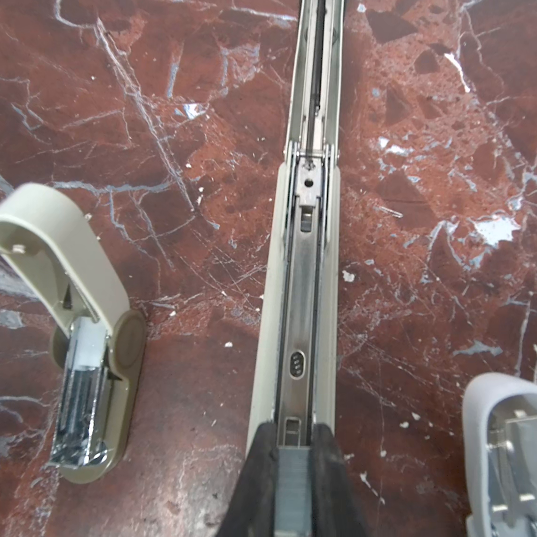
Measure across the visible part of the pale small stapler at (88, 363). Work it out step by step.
True size: about 10.7 cm
Edge pixels: (37, 184), (117, 461)
Apparent size = sqrt((117 - 37)^2 + (461 - 184)^2) = 288 px
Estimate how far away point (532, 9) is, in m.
0.194
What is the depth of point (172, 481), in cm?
13.6
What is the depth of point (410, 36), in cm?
19.1
